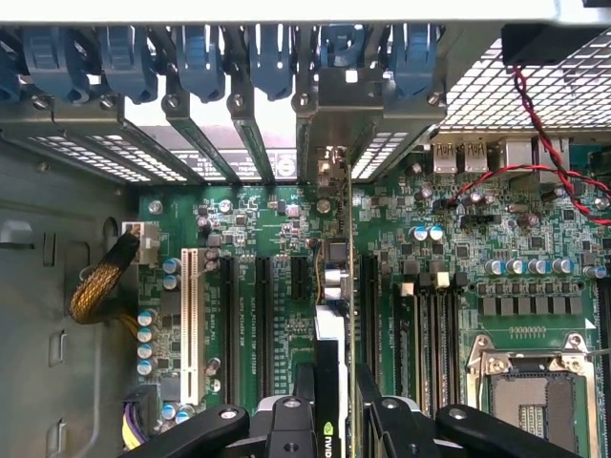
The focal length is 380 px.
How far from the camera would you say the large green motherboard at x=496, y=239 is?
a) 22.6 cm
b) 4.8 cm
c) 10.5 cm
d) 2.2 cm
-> a) 22.6 cm
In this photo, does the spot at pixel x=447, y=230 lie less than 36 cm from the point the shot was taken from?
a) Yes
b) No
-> a) Yes
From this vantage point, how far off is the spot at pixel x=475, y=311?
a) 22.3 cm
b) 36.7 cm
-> a) 22.3 cm
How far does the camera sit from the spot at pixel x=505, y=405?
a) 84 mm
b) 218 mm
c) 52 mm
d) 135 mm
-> b) 218 mm
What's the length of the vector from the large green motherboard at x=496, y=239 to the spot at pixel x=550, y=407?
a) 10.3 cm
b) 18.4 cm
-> a) 10.3 cm
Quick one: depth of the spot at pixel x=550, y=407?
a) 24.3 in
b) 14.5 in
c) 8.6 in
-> c) 8.6 in
